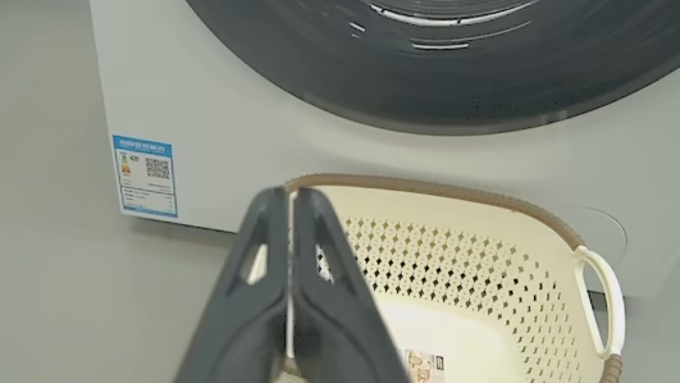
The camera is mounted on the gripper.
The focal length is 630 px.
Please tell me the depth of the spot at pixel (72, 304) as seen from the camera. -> Approximately 64.5 centimeters.
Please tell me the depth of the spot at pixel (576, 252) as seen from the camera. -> Approximately 56.3 centimeters.
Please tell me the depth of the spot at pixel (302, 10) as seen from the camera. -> Approximately 49.2 centimeters.
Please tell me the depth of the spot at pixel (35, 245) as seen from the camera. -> Approximately 69.7 centimeters.
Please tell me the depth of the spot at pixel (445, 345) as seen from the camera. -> Approximately 64.4 centimeters.
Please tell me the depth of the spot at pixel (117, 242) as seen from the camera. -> Approximately 71.3 centimeters.
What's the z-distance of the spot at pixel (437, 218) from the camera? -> Approximately 63.0 centimeters.
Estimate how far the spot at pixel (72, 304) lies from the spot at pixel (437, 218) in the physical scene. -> Approximately 38.3 centimeters.
